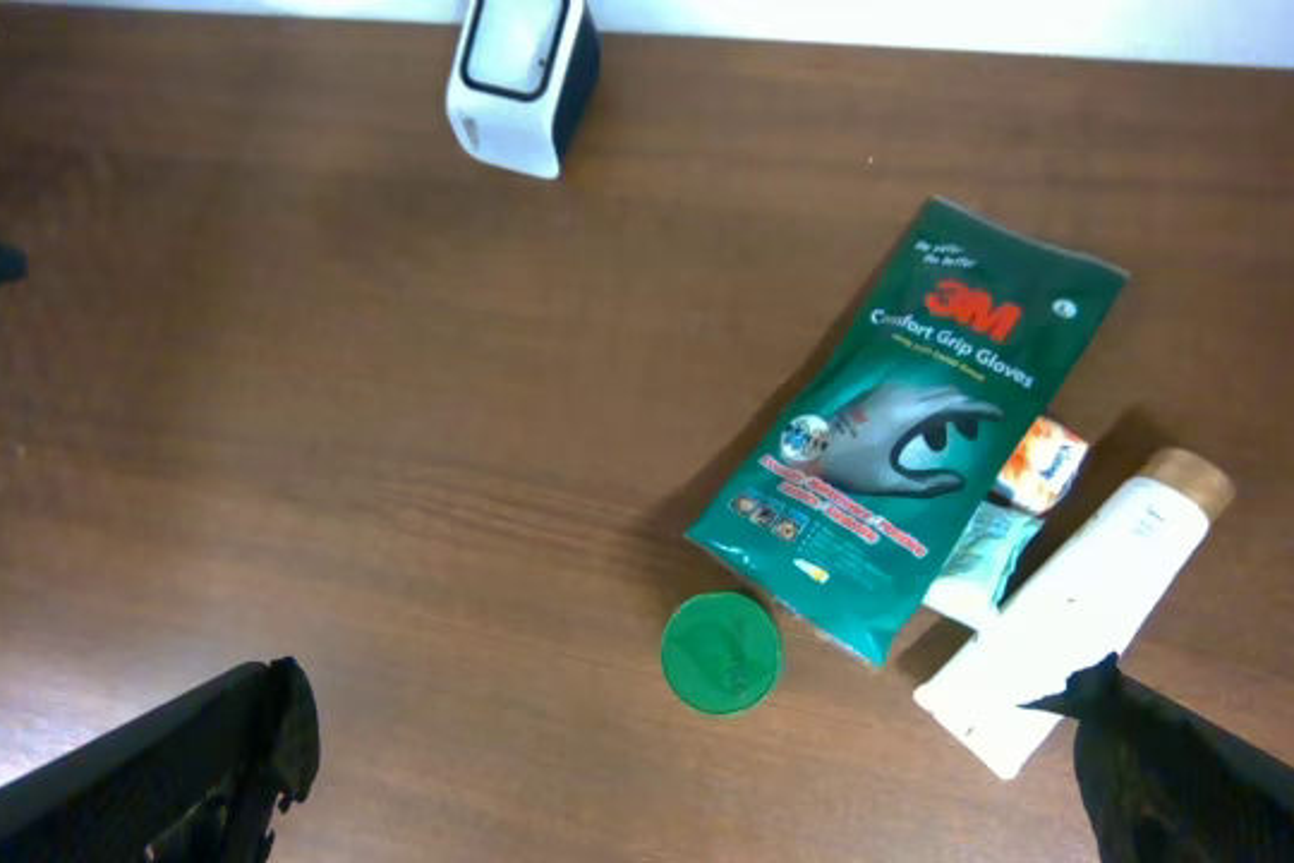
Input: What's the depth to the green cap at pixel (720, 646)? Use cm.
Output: 42.1 cm
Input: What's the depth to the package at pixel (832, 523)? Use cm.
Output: 46.1 cm
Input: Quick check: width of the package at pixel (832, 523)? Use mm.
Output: 126 mm
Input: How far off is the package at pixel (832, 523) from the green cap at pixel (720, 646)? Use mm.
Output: 101 mm
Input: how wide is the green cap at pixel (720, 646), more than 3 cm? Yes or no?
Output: yes
